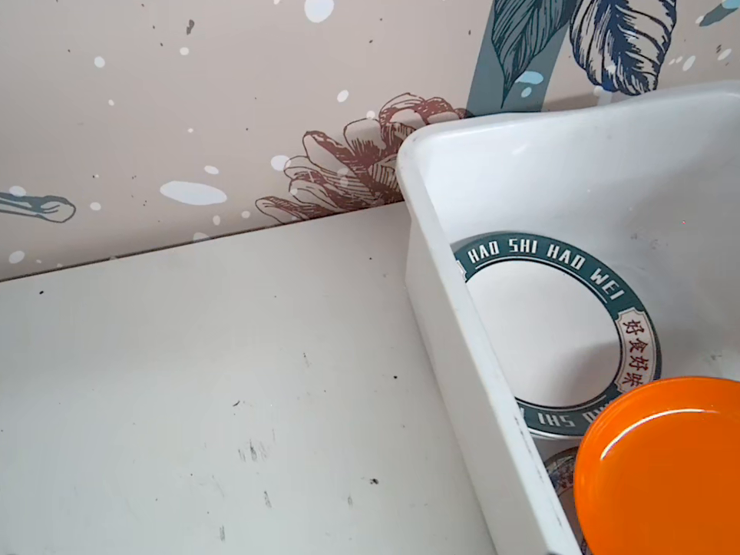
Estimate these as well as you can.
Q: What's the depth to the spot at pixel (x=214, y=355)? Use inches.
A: 17.7 in
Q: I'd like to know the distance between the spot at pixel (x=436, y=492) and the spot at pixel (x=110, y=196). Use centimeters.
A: 37.5 cm
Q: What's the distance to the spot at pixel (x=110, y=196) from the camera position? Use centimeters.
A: 46.0 cm
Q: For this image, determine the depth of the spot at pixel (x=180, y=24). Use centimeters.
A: 37.5 cm
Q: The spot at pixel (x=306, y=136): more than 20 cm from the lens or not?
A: yes
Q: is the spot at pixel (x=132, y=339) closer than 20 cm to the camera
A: no
